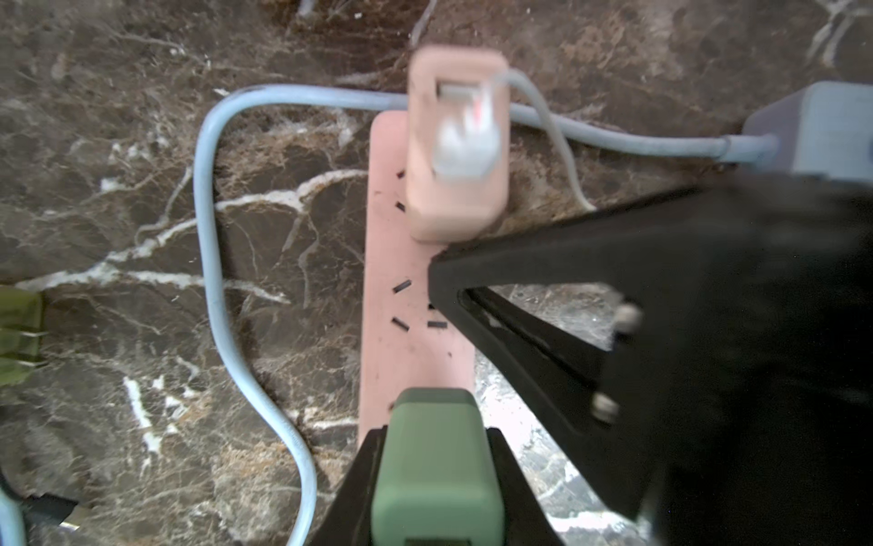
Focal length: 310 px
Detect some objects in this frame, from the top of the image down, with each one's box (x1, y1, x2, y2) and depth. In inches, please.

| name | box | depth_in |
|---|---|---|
| light blue cable | [193, 84, 774, 546] | 5.2 |
| white plug | [432, 87, 502, 182] | 3.0 |
| pink power strip | [358, 111, 474, 444] | 4.9 |
| green plastic object | [371, 389, 504, 546] | 2.3 |

